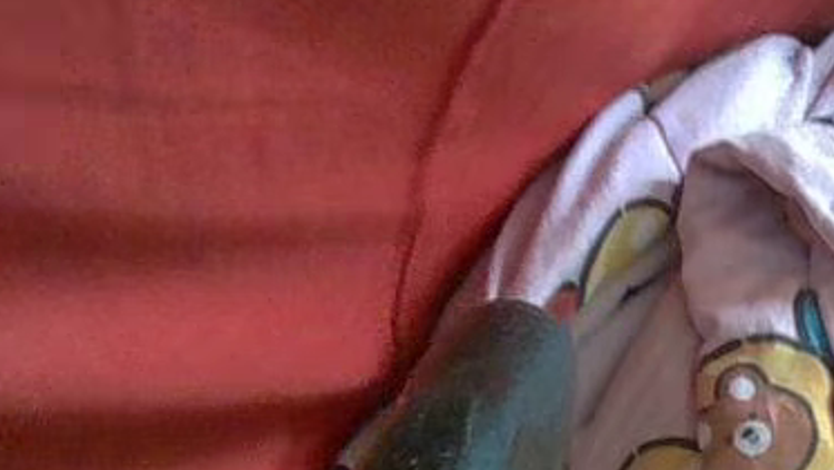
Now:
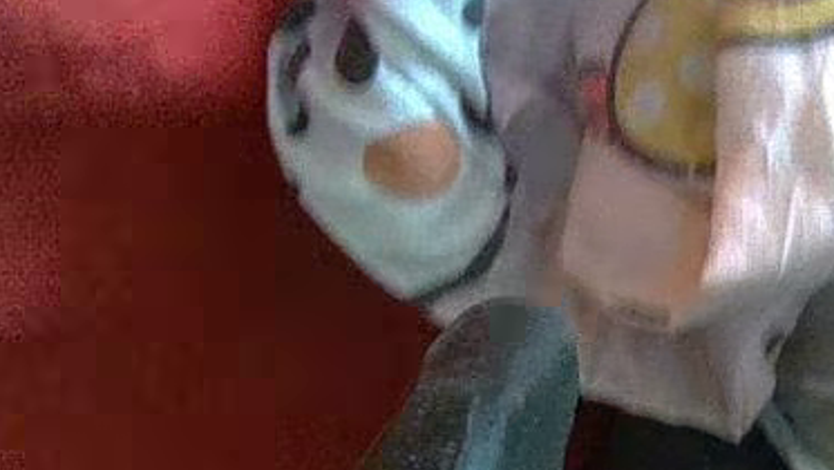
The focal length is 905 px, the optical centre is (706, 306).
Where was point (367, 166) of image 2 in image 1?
out of view
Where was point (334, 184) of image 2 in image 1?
out of view
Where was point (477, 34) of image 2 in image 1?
out of view
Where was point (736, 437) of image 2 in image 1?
out of view
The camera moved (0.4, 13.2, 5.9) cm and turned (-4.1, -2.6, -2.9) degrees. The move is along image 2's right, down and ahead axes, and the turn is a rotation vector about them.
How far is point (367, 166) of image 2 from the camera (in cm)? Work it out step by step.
Same point in image 1: out of view, so can't triangulate
Depth ≈ 27.1 cm
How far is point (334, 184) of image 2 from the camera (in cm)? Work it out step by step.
Same point in image 1: out of view, so can't triangulate
Depth ≈ 27.1 cm
